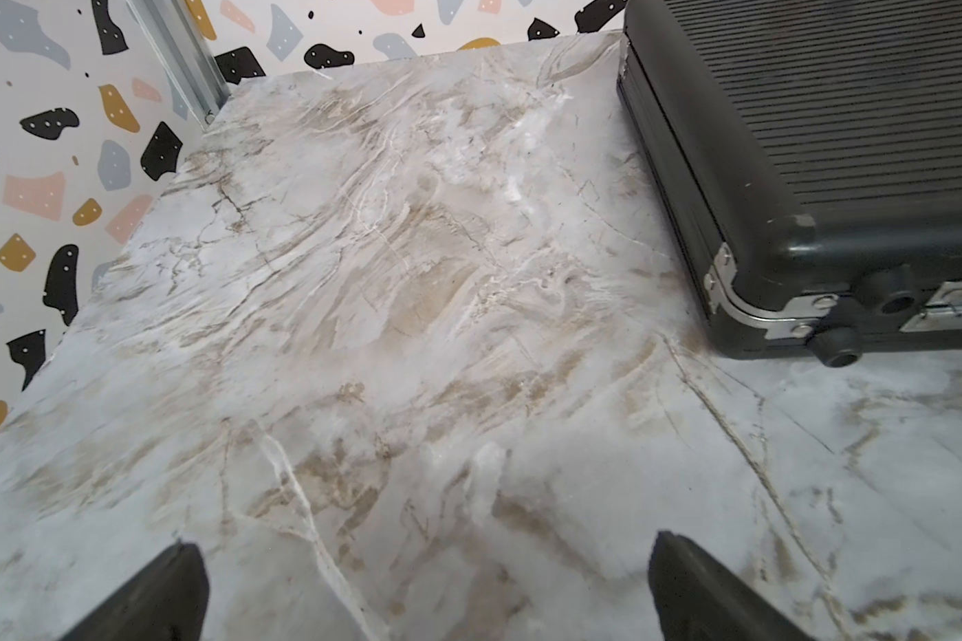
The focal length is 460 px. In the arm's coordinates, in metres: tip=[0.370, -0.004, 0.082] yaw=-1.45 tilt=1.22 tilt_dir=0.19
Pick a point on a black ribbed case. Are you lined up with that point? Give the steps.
Black ribbed case: at (885, 144)
Where the gripper would land if it went straight down: (466, 631)
Gap right in the picture ≈ 0.154 m
Gap up in the picture ≈ 0.112 m
Picture right, in the arm's axes = (cos(yaw), sin(yaw)) = (cos(-1.45), sin(-1.45)) = (0.121, -0.993)
Picture up, in the arm's axes = (-sin(yaw), cos(yaw)) = (0.993, 0.121)
Move = gap right · picture right + gap up · picture up = 0.154 · (0.121, -0.993) + 0.112 · (0.993, 0.121) = (0.130, -0.139) m
Target = tip + move = (0.370, -0.004) + (0.130, -0.139) = (0.500, -0.143) m
Length of the move = √(0.130² + (-0.139)²) = 0.190 m
Lined up (within 0.02 m)? 0.190 ≥ 0.02, so no
